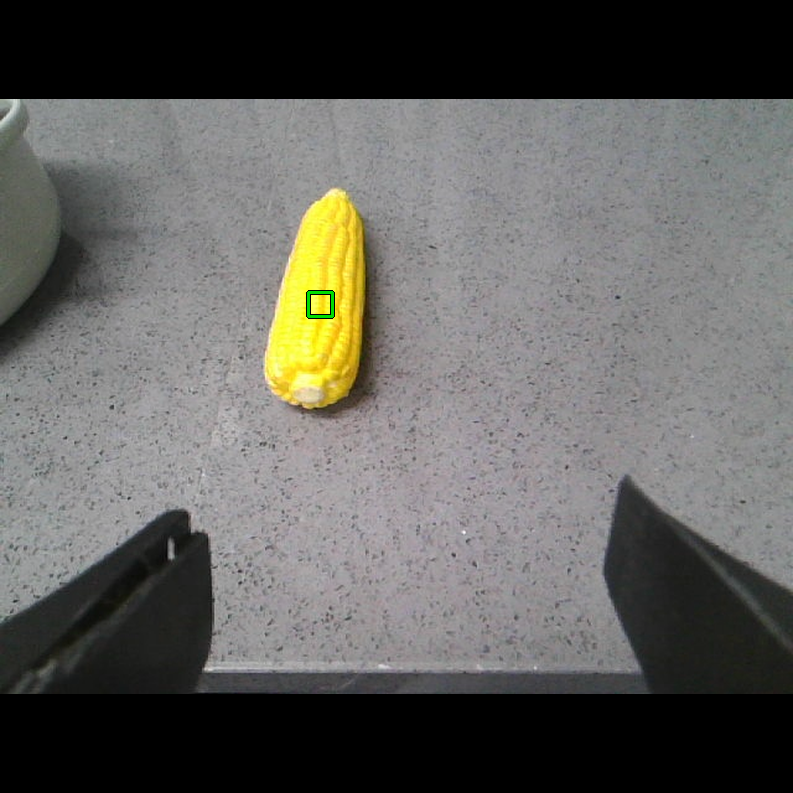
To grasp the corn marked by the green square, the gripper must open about 0.051 m.
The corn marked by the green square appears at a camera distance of 0.330 m.
